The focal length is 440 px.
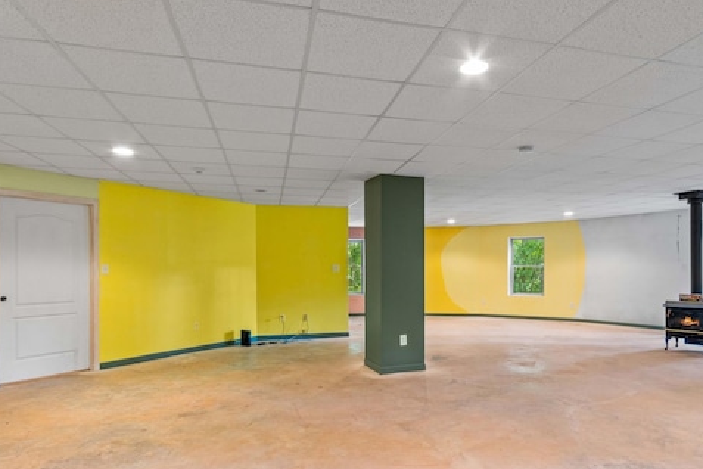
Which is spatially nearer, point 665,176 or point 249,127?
point 249,127

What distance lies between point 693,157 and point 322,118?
3968 millimetres

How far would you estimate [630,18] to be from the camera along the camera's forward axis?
202 centimetres

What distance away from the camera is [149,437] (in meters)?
3.47

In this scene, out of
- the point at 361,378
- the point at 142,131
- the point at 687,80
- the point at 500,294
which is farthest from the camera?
the point at 500,294

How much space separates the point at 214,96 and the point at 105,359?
4.42 meters

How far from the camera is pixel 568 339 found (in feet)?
24.8

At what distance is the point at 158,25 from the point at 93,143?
99.6 inches

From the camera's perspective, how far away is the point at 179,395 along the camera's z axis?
15.1 feet

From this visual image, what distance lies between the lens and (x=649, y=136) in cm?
375

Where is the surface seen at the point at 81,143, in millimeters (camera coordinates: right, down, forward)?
(-2459, -818, 4372)

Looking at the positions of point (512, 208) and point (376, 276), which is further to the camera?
point (512, 208)

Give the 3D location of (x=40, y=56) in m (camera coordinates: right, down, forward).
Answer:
(-1.68, -0.96, 2.64)

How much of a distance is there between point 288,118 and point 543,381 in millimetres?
3947

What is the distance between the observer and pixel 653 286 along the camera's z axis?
342 inches

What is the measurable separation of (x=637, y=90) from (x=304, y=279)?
6428mm

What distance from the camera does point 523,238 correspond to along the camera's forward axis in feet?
36.0

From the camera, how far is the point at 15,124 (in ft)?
12.6

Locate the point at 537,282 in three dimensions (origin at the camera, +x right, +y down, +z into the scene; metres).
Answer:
(4.78, 1.23, 10.77)

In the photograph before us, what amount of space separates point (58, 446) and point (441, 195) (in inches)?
216

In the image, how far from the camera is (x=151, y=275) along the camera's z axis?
256 inches

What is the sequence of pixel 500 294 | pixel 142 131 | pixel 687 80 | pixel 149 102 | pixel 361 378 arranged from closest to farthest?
pixel 687 80, pixel 149 102, pixel 142 131, pixel 361 378, pixel 500 294

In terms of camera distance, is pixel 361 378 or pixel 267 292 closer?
pixel 361 378
